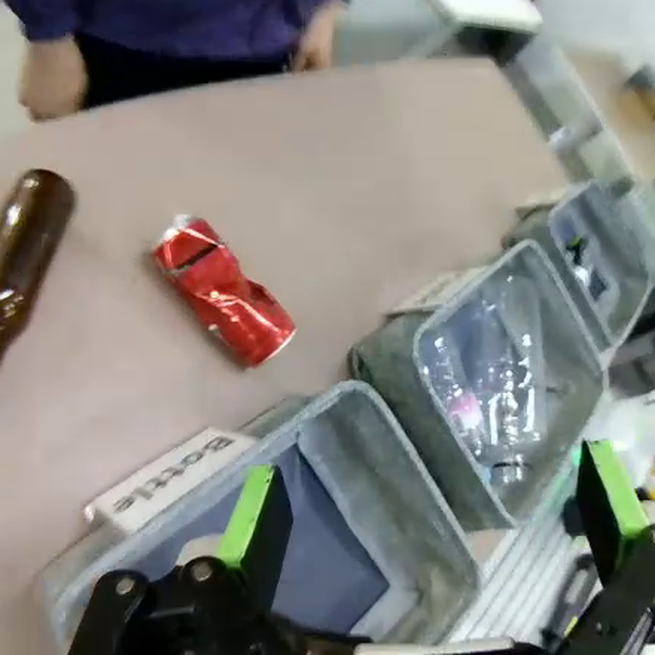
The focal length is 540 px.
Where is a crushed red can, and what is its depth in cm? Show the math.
Pixel: (234, 305)
Edge pixels: (167, 230), (276, 353)
Span in the image = sqrt((276 - 167)**2 + (353 - 230)**2) = 164 px
Physical span ~ 13.1 cm
Distance from the camera = focal length * physical span / span in the image = 540 * 13.1 / 164 = 43.1 cm
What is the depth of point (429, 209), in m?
0.68
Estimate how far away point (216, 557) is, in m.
0.10
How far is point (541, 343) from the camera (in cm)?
66.7
